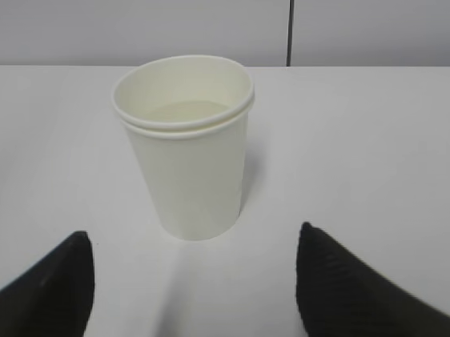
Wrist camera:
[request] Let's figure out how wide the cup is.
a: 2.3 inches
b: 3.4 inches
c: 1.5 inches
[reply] a
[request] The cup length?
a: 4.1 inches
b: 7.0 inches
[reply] a
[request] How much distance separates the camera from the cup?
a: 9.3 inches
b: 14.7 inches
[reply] a
